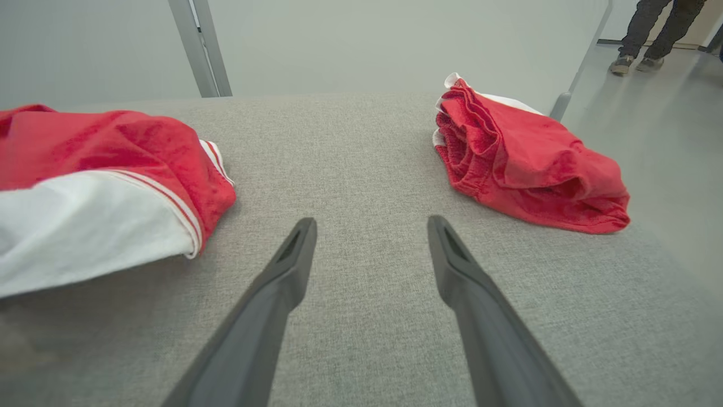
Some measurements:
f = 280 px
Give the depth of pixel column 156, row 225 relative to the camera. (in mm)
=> roughly 144 mm
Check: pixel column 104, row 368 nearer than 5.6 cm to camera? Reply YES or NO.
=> NO
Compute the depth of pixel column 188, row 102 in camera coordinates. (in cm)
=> roughly 37.4 cm
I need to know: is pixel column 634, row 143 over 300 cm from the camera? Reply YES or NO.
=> NO
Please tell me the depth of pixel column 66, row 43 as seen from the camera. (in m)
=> roughly 0.560 m
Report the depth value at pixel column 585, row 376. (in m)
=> roughly 0.144 m
